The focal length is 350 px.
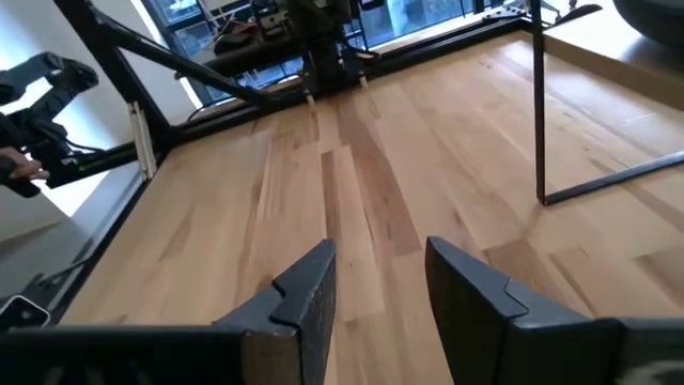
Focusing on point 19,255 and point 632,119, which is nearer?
point 632,119

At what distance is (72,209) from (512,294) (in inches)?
130.93

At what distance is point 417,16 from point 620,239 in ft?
11.471

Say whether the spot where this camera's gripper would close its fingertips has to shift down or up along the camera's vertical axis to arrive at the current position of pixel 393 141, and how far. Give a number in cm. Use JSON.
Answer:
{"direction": "up", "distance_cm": 8.9}

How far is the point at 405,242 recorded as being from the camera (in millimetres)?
325

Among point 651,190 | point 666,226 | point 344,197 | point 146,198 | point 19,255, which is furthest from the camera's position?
point 19,255

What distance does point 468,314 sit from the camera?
0.240 feet

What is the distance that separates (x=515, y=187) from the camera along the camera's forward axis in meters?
0.337

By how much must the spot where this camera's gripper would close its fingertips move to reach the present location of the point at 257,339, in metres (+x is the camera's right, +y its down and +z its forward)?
(-0.021, -0.003, -0.071)

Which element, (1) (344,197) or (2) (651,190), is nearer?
(2) (651,190)

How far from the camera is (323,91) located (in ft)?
2.216

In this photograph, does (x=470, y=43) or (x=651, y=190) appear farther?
(x=470, y=43)

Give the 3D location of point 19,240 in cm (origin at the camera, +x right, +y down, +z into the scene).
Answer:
(-246.0, 34.8, 255.8)

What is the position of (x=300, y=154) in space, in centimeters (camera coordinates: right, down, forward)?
(-7.3, -5.8, 52.2)

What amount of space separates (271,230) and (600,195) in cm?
32.6

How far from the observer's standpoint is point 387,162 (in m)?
0.438

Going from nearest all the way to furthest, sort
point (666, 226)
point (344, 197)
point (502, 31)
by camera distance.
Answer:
point (666, 226) < point (344, 197) < point (502, 31)

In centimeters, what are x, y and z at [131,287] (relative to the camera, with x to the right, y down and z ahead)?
(-25.0, 10.8, 39.5)

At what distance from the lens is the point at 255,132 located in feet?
2.104

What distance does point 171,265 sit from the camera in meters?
0.404

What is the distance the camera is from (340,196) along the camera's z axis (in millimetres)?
411

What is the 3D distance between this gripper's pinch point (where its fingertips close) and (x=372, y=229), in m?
0.243

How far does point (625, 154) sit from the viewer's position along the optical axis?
32.6 cm

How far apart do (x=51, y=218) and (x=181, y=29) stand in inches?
78.69

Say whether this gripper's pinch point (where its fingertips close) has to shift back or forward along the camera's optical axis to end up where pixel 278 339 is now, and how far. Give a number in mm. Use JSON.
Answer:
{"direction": "back", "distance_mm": 63}

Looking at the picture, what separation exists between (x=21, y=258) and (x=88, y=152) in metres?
2.314

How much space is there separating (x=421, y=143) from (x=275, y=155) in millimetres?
231
